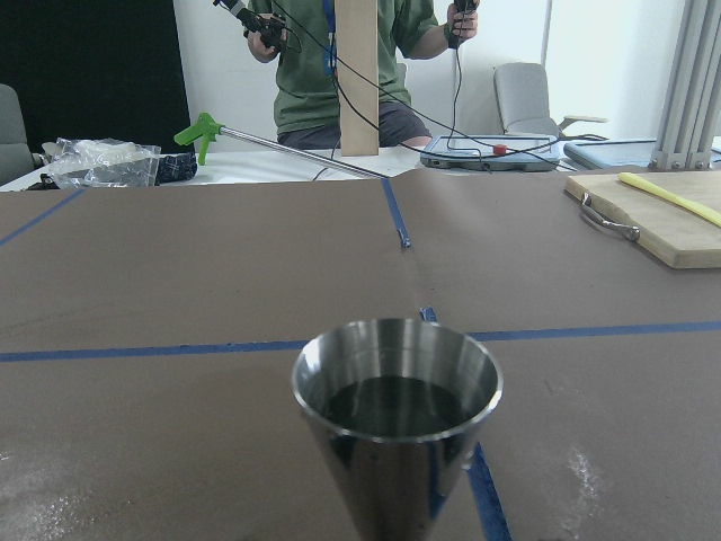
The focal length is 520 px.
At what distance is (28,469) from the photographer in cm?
25.0

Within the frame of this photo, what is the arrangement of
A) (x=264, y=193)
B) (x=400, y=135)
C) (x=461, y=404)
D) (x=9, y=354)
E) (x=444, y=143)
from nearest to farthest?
(x=461, y=404), (x=9, y=354), (x=264, y=193), (x=444, y=143), (x=400, y=135)

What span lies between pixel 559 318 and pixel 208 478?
250 millimetres

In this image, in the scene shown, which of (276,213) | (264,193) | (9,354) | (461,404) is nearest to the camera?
(461,404)

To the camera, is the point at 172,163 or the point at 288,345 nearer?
the point at 288,345

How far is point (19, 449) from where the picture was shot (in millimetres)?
262

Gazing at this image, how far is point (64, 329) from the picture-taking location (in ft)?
1.207

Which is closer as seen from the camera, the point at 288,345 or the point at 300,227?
the point at 288,345

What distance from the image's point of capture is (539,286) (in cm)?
40.8

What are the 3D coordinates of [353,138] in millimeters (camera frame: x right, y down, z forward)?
(-19, -327, 1266)

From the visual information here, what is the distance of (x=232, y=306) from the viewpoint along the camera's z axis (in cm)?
39.3

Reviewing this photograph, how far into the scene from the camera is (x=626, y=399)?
0.285m

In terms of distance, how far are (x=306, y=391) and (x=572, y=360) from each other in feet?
0.792

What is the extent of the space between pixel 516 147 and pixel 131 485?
1121mm

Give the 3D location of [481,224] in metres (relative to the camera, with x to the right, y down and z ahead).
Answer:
(0.123, -0.050, 0.536)

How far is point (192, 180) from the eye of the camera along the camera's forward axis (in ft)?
3.657

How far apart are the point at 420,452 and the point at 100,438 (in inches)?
8.84

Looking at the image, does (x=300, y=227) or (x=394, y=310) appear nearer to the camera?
(x=394, y=310)

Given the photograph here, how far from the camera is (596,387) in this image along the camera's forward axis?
0.296 metres

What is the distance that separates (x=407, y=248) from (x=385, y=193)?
17.9 cm

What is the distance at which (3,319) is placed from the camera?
0.384 m

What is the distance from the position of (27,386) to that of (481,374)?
29.6 centimetres

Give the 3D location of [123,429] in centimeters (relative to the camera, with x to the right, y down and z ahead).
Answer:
(-12.4, 8.2, 27.3)
